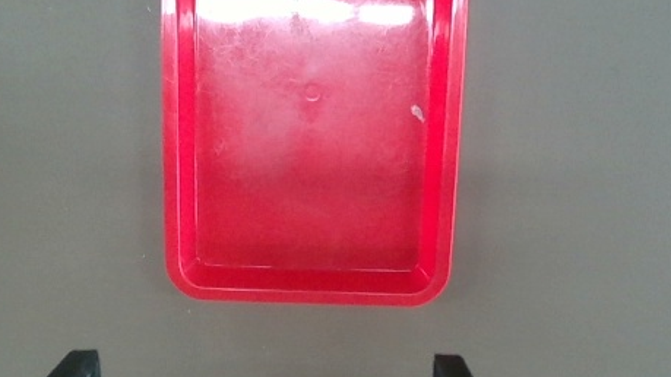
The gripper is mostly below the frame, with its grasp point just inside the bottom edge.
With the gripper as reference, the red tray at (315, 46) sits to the right.
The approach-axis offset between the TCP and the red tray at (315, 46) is 14.6 inches.
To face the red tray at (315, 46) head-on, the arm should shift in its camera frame up.
